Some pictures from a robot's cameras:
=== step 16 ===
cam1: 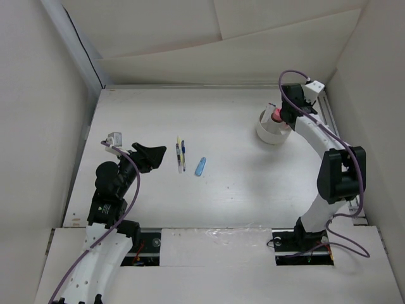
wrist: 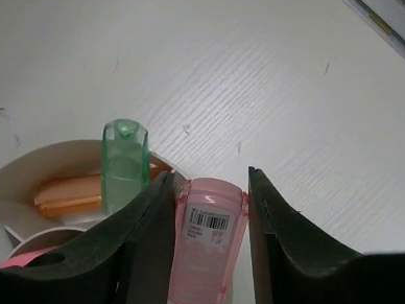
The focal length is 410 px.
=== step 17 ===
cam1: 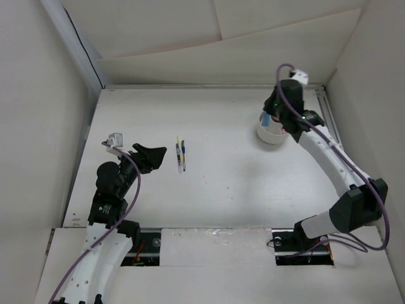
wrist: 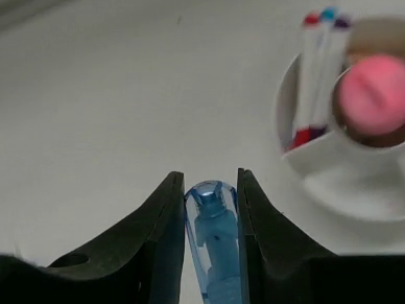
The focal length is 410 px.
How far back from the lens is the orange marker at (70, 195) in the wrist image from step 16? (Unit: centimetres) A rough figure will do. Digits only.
25

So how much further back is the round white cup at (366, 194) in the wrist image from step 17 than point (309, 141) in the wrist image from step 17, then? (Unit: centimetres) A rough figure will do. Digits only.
6

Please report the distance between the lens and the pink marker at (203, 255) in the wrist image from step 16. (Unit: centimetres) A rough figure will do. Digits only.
15

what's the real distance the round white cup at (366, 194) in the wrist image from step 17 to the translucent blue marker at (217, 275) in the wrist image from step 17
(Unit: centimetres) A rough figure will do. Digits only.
25

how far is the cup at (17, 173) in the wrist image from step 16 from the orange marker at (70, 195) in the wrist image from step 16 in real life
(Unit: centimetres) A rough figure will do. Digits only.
4

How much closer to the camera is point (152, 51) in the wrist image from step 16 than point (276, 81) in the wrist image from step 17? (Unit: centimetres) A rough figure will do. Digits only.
8

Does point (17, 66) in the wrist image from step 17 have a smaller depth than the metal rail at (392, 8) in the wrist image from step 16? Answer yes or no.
no

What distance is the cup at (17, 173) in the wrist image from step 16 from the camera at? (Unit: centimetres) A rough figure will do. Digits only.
22

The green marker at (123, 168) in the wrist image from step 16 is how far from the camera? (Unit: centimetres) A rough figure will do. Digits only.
20

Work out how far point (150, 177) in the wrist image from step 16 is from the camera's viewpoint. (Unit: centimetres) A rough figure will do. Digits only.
22

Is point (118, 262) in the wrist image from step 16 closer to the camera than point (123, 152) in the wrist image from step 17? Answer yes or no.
yes

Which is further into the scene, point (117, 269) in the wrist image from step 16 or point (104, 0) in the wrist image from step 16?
point (104, 0) in the wrist image from step 16

